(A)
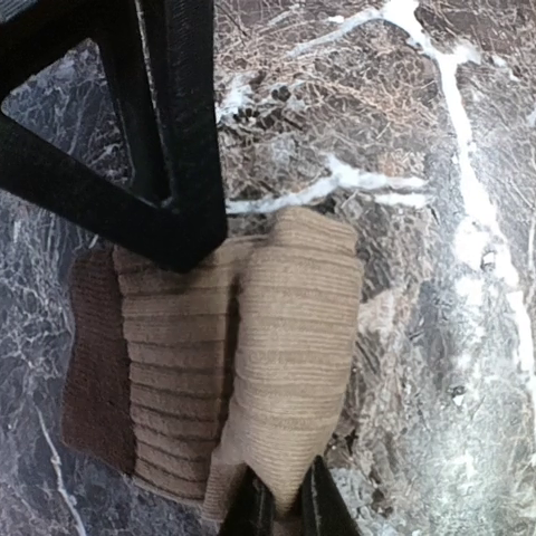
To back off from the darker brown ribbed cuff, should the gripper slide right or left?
Right.
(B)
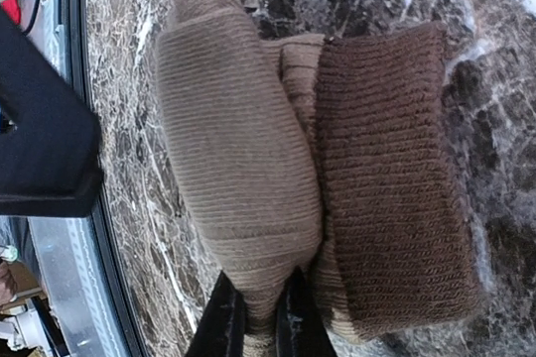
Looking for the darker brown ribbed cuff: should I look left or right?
Right.
